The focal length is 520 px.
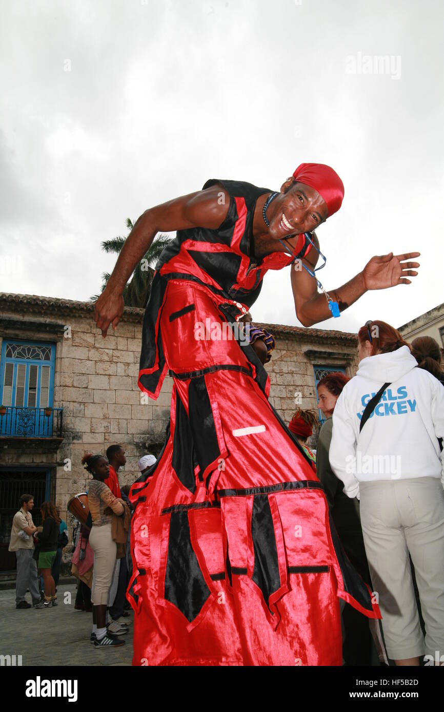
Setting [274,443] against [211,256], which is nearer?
[274,443]

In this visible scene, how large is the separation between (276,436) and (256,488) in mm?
208

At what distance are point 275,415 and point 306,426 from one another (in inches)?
110

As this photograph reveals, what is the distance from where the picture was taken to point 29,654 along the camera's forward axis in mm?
3754

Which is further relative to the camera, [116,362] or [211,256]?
[116,362]

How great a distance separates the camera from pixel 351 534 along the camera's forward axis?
3451 millimetres

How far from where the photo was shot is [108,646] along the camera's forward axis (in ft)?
14.6

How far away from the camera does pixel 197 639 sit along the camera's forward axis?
1.90 metres

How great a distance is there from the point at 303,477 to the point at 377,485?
104 cm

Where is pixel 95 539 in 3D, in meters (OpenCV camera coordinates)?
(-1.35, 1.95, 5.49)

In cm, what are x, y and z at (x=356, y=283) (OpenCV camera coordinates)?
(64, -34, 245)

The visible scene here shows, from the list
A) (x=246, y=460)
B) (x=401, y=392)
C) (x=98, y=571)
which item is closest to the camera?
(x=246, y=460)

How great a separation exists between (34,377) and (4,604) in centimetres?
906

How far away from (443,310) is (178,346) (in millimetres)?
25593

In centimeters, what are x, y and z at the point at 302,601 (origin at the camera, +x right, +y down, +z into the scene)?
(26, 79, 167)

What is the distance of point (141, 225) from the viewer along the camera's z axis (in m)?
2.29

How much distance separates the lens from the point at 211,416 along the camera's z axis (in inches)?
79.1

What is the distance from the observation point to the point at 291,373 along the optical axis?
2030 cm

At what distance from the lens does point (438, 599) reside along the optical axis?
2.52 m

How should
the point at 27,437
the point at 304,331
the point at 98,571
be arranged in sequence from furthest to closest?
1. the point at 304,331
2. the point at 27,437
3. the point at 98,571

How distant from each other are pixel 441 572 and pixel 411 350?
189 cm

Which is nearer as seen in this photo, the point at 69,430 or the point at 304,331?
the point at 69,430

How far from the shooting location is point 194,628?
190 cm
